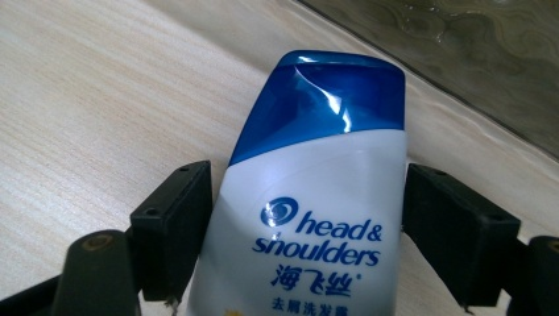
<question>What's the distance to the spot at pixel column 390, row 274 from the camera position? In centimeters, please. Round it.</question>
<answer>About 6 centimeters</answer>
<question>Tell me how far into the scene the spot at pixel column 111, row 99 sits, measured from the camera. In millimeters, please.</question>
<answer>About 109 millimeters</answer>
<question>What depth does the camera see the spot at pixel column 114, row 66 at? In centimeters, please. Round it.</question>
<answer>About 11 centimeters</answer>
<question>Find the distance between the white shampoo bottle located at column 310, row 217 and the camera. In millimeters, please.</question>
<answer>About 64 millimeters</answer>
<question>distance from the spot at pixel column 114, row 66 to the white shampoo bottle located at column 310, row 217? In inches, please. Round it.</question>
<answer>About 4 inches</answer>
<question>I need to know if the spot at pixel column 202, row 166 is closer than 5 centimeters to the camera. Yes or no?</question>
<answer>No</answer>
